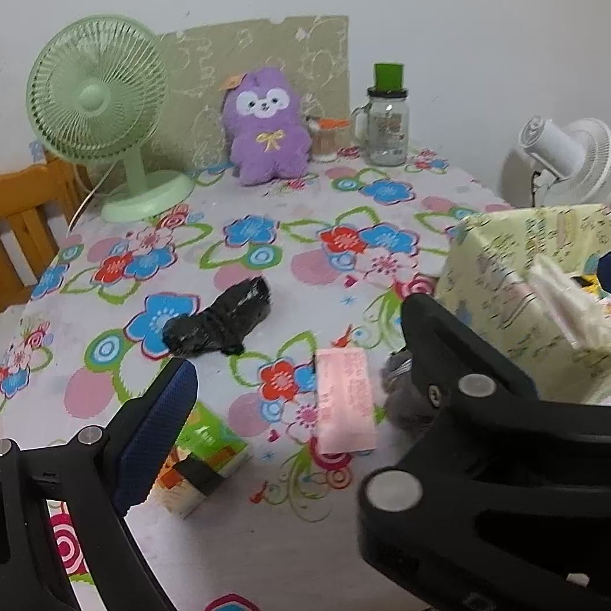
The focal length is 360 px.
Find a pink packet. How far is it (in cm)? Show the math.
Position in the image: (341, 370)
Endpoints: (317, 401), (373, 398)
Apparent span = sqrt((373 - 317)^2 + (401 - 398)^2) = 56 px
True span ≈ 3.9 cm
Distance from the camera = focal length * true span / apparent span = 360 * 3.9 / 56 = 25.1 cm
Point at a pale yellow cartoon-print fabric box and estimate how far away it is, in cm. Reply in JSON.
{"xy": [483, 287], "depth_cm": 23.6}
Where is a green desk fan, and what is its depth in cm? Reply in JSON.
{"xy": [98, 81], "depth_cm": 33.6}
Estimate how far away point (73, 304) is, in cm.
34.1
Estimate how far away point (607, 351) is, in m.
0.146
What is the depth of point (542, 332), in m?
0.174
